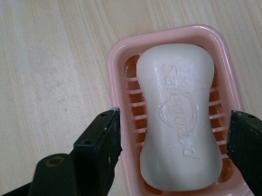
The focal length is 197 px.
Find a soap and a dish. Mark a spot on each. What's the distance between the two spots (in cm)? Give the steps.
Soap: pixel (178, 112), depth ~ 11.5 cm
Dish: pixel (117, 54), depth ~ 13.6 cm
Offset in the image plane ~ 5.6 cm
Depth offset = 13.6 - 11.5 = 2.1 cm
Straight-line distance = sqrt(offset in the image plane**2 + depth offset**2) = sqrt(5.6**2 + 2.1**2) = 6.0 cm
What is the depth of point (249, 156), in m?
0.08
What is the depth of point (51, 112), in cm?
16.5
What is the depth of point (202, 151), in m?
0.11
